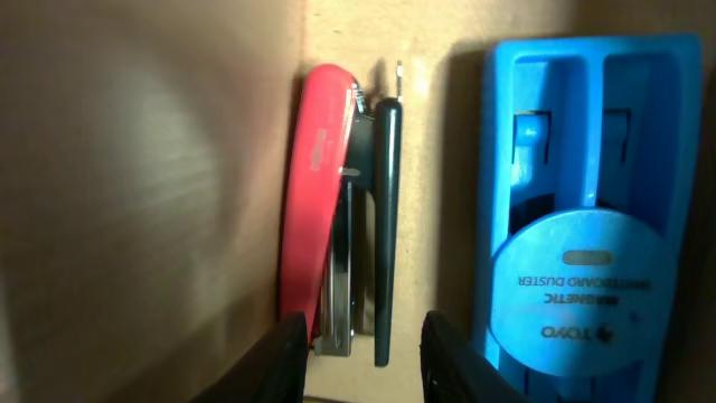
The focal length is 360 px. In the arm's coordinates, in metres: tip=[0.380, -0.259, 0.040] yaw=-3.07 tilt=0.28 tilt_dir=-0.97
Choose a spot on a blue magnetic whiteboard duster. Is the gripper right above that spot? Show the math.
Blue magnetic whiteboard duster: at (593, 101)
Where the gripper would land: (369, 287)
Offset right in the image ~ 0.059 m
Offset up in the image ~ 0.059 m
Image right, in the arm's axes = (cos(yaw), sin(yaw)) = (cos(-3.07), sin(-3.07)) = (-0.997, -0.072)
Image up, in the arm's axes = (-sin(yaw), cos(yaw)) = (0.072, -0.997)
Move = offset right * image right + offset up * image up = 0.059 * (-0.997, -0.072) + 0.059 * (0.072, -0.997) = (-0.055, -0.063) m
Goal = tip + move = (0.380, -0.259) + (-0.055, -0.063) = (0.325, -0.322) m
Length of the move = sqrt((-0.055)**2 + (-0.063)**2) = 0.084 m
Lined up (within 0.02 m)? 0.084 >= 0.02, so no
